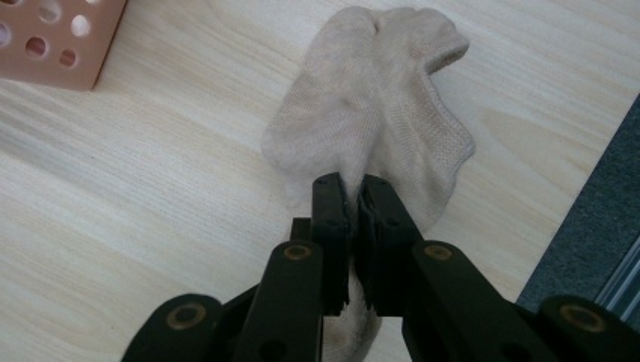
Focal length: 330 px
Could you estimate how far the spot at pixel (68, 276) is from the camera? No need to be exact. Don't use digits.
One hundred seventy-seven millimetres
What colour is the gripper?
Black
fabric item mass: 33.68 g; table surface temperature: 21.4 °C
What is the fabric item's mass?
33.68 g
The spot at pixel (283, 74) and the spot at (378, 97): which is further from the camera?
The spot at pixel (283, 74)
Is the spot at pixel (100, 325) located more distant from the camera compared to the spot at pixel (391, 59)? (Y/N)
Y
How much is the distance from the spot at pixel (263, 243) to the spot at (378, 97)? No need to be exact. Don't use digits.
Ninety-four millimetres
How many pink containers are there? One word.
One
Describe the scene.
A black two-jaw gripper is holding a crumpled beige knitted fabric item over a light wood-grain surface. Part of a pink container with round holes is visible in the top left corner. A dark blue-grey area lies beyond the edge of the surface on the right.
